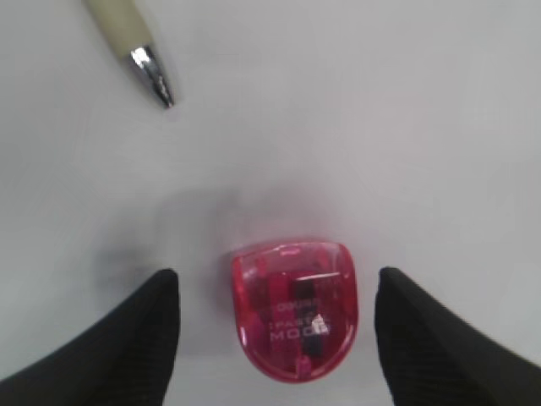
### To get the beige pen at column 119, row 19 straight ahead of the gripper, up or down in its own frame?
up

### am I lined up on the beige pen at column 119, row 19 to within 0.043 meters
no

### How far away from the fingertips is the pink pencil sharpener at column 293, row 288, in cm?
0.7

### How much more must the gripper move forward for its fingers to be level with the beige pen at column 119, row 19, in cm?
1.0

